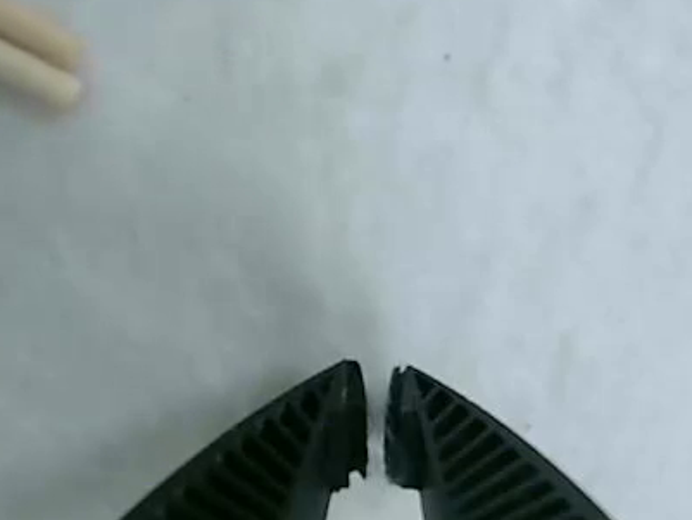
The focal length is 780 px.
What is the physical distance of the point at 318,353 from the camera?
0.146 meters

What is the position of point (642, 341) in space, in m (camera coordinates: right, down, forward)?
(0.063, 0.017, 0.163)

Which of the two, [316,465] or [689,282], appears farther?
[689,282]

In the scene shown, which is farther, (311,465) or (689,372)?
(689,372)

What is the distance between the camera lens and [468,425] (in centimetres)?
10.9

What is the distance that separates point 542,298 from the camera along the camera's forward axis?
0.512 ft

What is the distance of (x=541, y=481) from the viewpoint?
0.313 feet

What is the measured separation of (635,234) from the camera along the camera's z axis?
6.29 inches

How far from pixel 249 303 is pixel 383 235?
0.091 ft

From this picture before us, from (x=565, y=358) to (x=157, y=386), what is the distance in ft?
0.264

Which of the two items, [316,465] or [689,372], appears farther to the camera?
[689,372]

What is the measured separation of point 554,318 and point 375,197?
0.045m

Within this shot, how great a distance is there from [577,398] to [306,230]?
0.067 meters

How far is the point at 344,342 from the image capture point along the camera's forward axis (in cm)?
14.7

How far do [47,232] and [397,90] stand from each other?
0.065 metres

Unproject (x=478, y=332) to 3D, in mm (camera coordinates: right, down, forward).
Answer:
(26, 14, 152)

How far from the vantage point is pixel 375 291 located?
0.147 metres

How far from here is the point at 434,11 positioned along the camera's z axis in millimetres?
146

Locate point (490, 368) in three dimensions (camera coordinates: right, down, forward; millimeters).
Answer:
(29, 22, 154)

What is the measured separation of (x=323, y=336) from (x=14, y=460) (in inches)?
2.23

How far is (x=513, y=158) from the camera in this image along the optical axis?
0.498 feet
